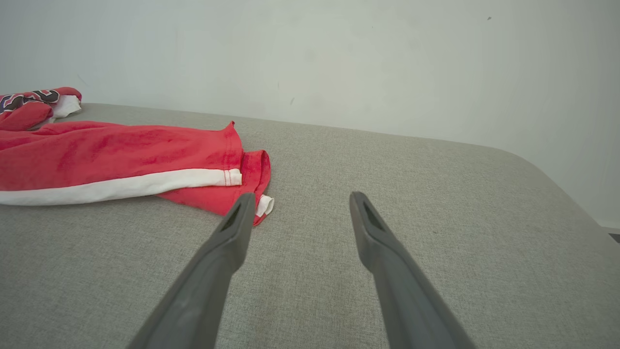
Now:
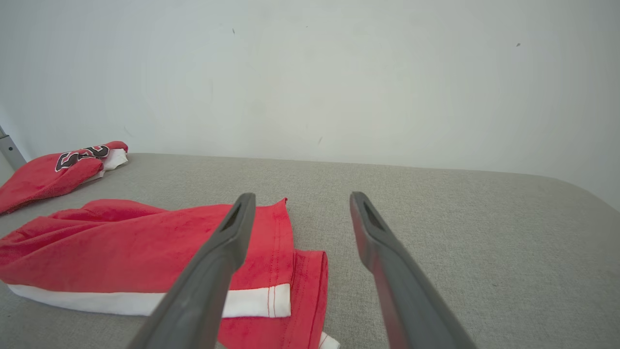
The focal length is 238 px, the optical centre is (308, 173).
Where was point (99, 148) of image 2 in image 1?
[47, 92]
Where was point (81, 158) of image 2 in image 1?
[27, 102]
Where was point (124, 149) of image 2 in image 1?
[77, 96]
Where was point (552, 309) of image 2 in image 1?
[482, 253]
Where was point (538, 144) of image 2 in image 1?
[495, 119]
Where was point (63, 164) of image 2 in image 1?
[6, 106]
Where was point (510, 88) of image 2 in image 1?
[477, 63]
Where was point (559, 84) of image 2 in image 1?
[521, 62]
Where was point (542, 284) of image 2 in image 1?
[476, 233]
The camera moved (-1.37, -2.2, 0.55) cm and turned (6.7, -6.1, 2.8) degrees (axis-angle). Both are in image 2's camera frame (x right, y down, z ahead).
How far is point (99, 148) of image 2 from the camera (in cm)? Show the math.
Same point in image 1: (47, 92)
Lens distortion: too large to triangulate
Depth by eye ≈ 43.6 cm
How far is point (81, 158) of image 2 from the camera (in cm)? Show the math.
Same point in image 1: (27, 102)
Lens distortion: too large to triangulate
Depth by eye ≈ 40.1 cm
